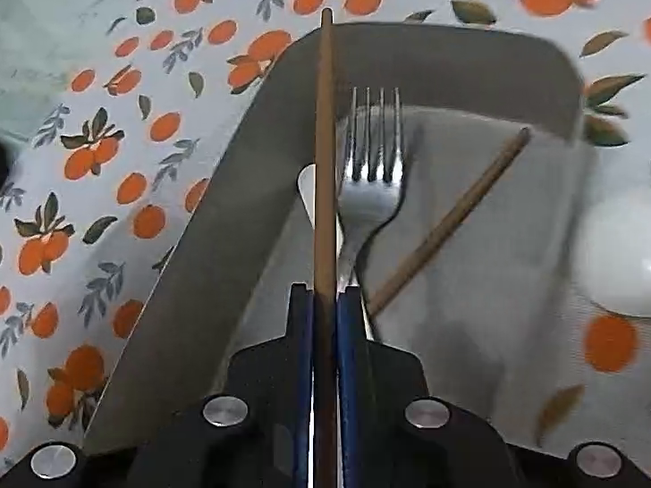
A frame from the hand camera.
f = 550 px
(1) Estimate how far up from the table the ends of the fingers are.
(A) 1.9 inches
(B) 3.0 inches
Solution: (B) 3.0 inches
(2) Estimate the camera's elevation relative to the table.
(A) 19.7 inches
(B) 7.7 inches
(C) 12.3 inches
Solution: (B) 7.7 inches
